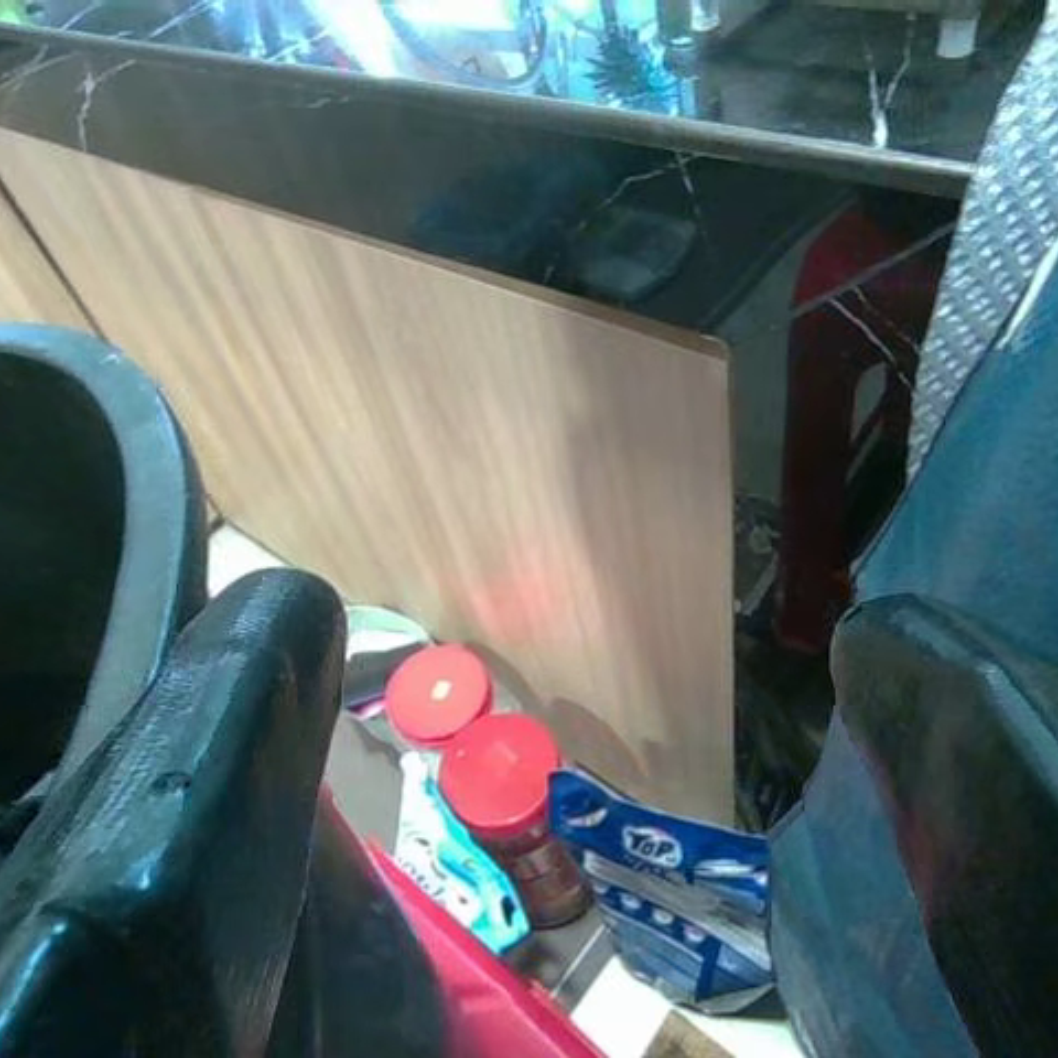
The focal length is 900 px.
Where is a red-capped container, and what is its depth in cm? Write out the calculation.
Location: (437, 688)
Endpoints: (393, 727), (479, 661)
Span in the image = √((479 − 393)² + (727 − 661)²) = 108 px
Physical span ≈ 10.7 cm
Distance = focal length × physical span / span in the image = 900 × 10.7 / 108 = 89.2 cm
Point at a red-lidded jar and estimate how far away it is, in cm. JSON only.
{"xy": [497, 765], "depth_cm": 81.7}
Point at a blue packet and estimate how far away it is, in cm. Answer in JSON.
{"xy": [677, 882], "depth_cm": 74.1}
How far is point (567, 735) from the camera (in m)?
0.972
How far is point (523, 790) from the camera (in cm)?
79.8
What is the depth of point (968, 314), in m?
0.272
